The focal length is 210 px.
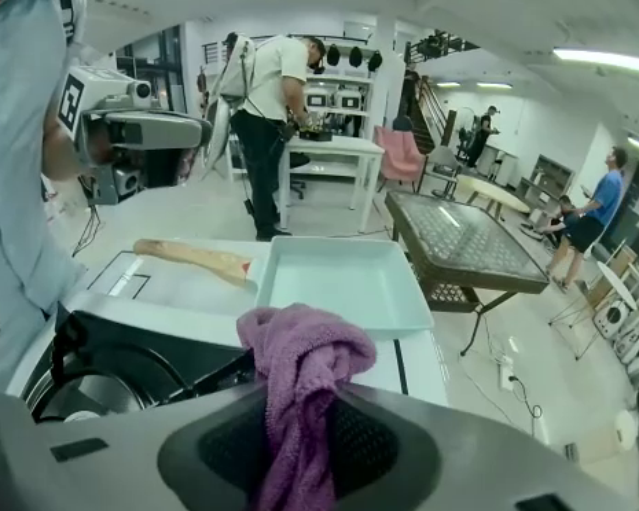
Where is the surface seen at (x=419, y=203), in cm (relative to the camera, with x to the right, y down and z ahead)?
(49.2, -25.9, 97.3)

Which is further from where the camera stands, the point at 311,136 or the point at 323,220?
the point at 323,220

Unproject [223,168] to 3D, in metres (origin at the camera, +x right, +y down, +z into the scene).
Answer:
(-1.660, -1.572, 3.334)

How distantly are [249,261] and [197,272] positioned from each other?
0.109 metres

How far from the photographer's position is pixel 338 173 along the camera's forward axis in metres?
3.052

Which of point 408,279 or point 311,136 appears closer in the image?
point 408,279

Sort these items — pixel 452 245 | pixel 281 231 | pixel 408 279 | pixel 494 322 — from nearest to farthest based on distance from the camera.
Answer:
pixel 408 279
pixel 452 245
pixel 494 322
pixel 281 231

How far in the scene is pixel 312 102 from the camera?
2.449m

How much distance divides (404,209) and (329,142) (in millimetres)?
1067

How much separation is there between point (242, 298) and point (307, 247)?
0.422 feet

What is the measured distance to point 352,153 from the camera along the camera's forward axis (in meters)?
1.557

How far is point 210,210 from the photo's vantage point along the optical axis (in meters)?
2.291

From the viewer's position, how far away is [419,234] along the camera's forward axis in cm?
72.7

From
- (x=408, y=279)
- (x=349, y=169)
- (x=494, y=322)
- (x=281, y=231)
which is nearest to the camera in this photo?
(x=408, y=279)

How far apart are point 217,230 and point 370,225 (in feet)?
5.220

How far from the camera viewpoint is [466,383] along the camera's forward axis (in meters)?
0.908

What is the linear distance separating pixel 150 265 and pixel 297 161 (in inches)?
86.39

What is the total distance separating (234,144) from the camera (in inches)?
112.85

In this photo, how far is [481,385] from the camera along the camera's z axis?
2.934 feet

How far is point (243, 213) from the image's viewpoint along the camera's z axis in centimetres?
225.4

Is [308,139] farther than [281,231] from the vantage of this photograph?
No

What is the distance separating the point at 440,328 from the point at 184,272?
4.688 feet

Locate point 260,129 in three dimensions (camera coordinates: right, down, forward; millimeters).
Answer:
(-402, -900, 1337)
